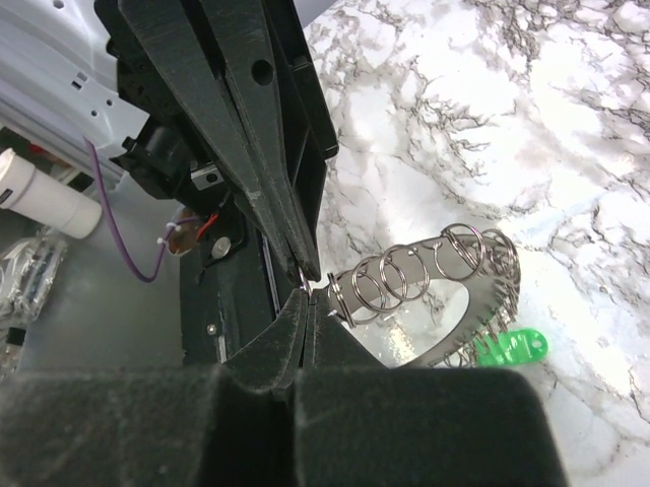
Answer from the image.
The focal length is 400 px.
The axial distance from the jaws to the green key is 0.035 m.
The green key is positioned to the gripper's right.
